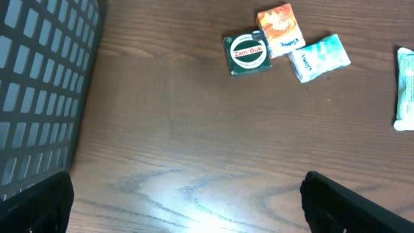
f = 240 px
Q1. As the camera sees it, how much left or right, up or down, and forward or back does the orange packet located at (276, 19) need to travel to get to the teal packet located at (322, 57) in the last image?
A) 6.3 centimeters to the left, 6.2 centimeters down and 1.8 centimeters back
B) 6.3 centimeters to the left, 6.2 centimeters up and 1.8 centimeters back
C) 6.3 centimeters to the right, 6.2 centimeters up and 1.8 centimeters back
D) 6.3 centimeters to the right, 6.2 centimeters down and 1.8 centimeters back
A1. D

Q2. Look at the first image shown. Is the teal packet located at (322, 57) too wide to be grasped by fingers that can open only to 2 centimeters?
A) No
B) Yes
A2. B

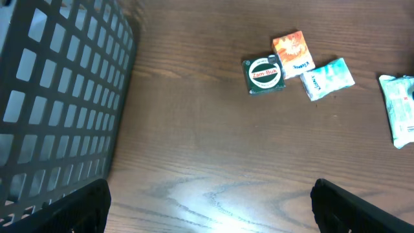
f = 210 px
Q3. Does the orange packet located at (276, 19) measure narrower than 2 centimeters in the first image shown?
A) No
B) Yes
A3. A

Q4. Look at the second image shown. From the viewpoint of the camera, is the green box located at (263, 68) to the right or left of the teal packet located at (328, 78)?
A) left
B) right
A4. A

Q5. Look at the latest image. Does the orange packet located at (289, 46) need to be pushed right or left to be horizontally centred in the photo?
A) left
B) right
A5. A

